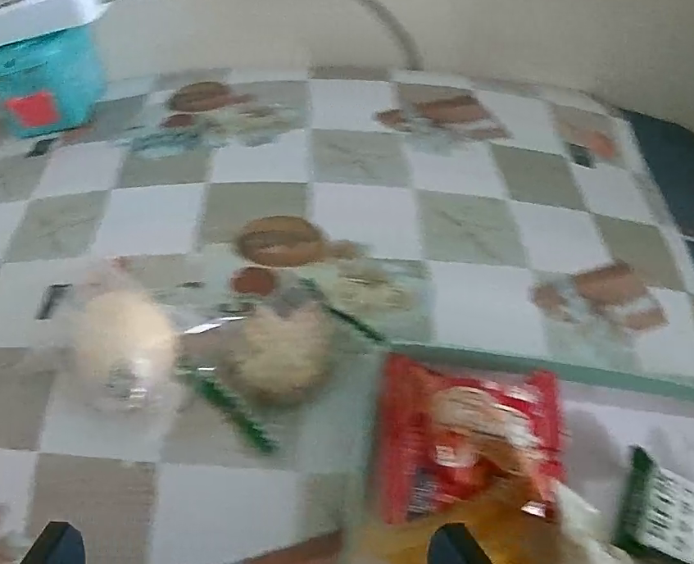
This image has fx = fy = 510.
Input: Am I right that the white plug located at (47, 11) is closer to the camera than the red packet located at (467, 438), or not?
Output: no
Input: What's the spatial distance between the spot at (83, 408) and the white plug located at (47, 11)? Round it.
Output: 28 cm
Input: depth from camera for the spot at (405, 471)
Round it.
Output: 19 cm
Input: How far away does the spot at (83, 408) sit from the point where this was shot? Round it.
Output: 22 cm
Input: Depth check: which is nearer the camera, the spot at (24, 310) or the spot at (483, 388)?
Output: the spot at (483, 388)
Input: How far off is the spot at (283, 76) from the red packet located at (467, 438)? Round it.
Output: 33 cm
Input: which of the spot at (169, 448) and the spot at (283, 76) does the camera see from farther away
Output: the spot at (283, 76)
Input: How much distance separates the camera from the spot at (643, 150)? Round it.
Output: 40 cm
